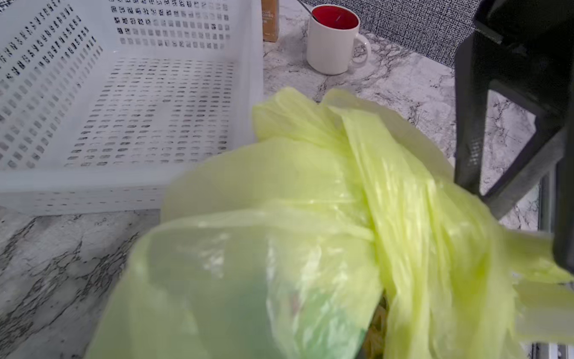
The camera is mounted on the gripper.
**Next: depth of the mug near (332, 45) minus depth of the spot at (411, 276).**
36.7 cm

**Give me the range from the camera to the spot at (370, 43).**
55.7 cm

**Camera distance of the spot at (162, 75)?**
44.5 cm

**For this image, is the camera closer to the spot at (20, 120) or not, when compared with the spot at (362, 183)?**
no

